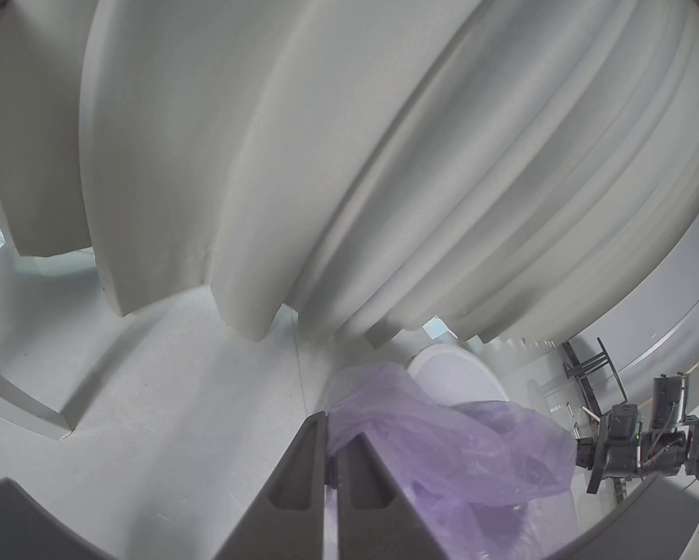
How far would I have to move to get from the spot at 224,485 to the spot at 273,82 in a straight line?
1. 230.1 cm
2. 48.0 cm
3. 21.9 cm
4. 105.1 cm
2.
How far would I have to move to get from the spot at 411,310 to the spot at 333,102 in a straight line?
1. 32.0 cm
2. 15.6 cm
1.
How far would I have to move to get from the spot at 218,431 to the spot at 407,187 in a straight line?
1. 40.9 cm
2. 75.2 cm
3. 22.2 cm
1.
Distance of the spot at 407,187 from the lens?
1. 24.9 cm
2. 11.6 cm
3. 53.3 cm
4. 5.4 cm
1.
